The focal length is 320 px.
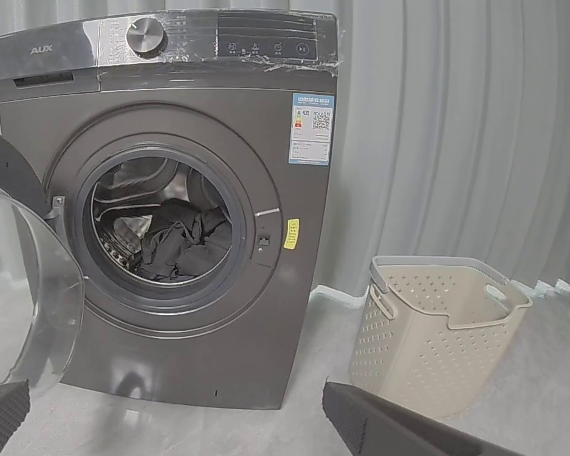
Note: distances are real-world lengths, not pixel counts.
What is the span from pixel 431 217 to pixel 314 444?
3.084 ft

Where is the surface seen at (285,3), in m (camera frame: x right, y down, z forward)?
(0.047, -0.707, 0.908)

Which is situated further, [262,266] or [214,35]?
[262,266]

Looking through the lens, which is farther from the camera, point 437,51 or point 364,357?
point 437,51

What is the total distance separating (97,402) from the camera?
2.039 feet

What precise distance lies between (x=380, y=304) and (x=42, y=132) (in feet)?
2.57

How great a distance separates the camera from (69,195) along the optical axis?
469 mm

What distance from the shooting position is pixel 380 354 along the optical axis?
737 mm

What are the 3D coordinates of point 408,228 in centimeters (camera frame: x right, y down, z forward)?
(48.2, 0.3, 126.9)

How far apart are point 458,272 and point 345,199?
0.46m

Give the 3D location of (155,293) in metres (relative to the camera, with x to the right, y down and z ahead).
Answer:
(-0.255, 0.136, 0.592)

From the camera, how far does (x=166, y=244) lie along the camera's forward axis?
67.9cm

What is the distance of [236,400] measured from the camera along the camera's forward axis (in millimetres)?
691

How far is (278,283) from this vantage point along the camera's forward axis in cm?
59.0

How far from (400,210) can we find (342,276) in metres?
0.34

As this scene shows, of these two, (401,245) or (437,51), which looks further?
(401,245)

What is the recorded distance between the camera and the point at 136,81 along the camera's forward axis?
0.42 metres

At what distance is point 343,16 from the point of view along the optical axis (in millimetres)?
947

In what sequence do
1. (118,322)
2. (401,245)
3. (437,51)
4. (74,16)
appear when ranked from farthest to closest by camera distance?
(401,245) > (437,51) > (74,16) > (118,322)

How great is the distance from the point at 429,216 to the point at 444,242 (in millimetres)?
147

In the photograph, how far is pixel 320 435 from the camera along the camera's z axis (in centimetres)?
69.5

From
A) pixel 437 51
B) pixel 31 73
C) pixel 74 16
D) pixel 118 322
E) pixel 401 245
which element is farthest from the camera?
pixel 401 245

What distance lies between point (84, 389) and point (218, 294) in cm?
47.5
